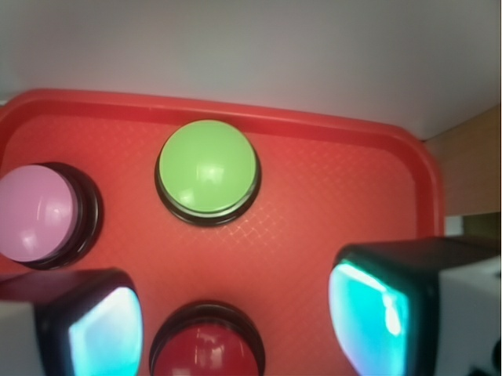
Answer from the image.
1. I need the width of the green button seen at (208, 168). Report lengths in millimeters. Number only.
75
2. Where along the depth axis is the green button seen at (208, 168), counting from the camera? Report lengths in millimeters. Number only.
198
